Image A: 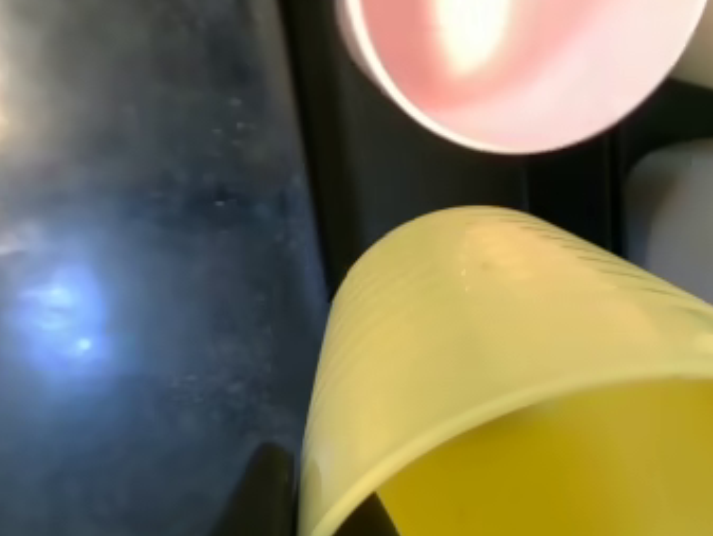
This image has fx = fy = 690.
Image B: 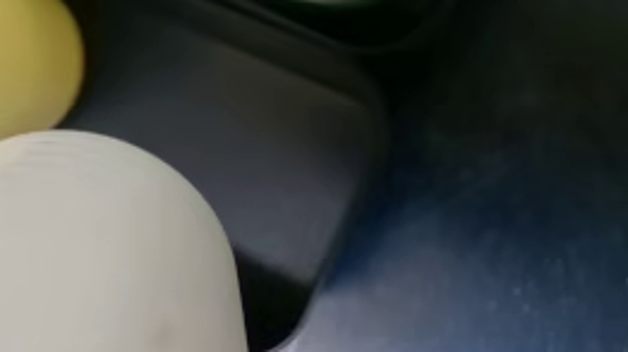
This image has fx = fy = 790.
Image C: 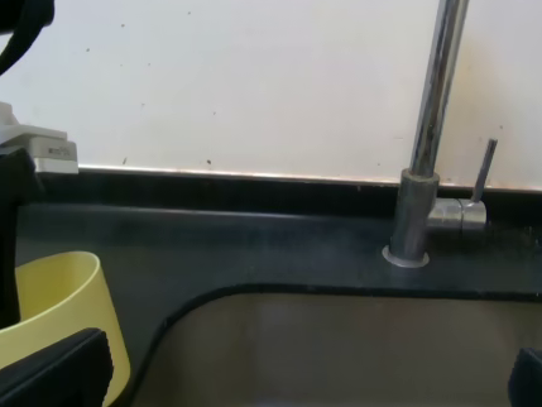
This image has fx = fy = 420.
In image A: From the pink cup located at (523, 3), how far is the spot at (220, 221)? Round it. 11 cm
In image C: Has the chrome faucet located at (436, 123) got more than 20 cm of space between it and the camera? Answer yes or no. yes
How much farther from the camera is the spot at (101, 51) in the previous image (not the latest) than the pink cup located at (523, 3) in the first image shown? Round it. 5 cm
